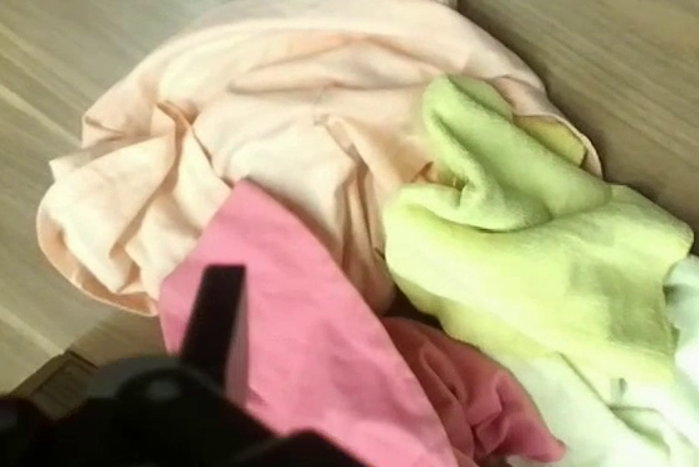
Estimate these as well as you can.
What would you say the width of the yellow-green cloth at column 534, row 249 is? ~14.4 centimeters
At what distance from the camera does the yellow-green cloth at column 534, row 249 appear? ~44.9 centimeters
